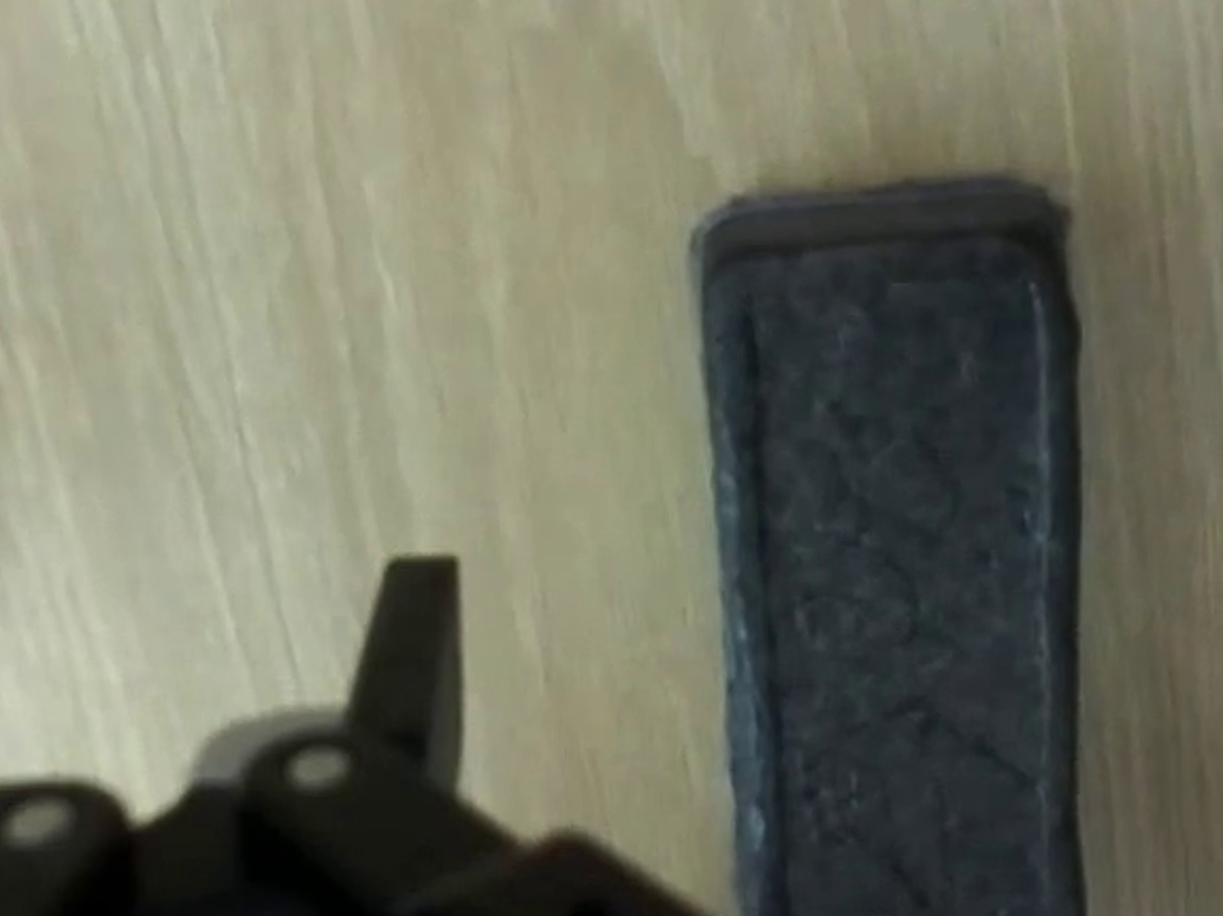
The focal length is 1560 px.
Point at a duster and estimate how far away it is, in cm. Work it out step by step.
Pixel: (910, 589)
Edge pixels: (722, 588), (1077, 564)
Apparent span = √((1077 − 722)² + (588 − 564)²) = 356 px
True span ≈ 4.7 cm
Distance from the camera = focal length × true span ÷ apparent span = 1560 × 4.7 ÷ 356 = 20.6 cm
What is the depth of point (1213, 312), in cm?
22.3
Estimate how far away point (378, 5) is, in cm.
22.2
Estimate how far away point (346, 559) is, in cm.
24.9
